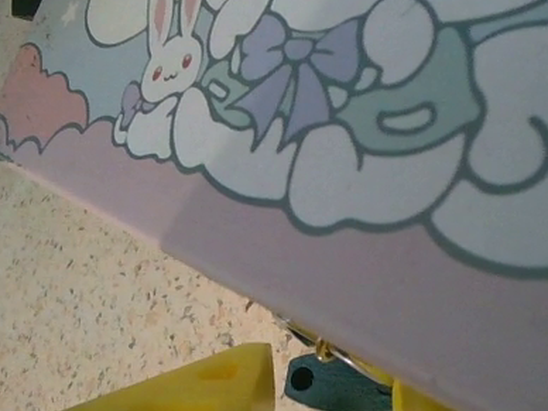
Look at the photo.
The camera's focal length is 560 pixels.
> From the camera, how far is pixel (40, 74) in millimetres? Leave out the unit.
112
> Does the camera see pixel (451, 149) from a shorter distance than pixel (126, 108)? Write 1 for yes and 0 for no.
1
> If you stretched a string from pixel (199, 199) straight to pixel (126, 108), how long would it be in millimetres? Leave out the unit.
28
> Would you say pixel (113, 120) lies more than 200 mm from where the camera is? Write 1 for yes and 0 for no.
0
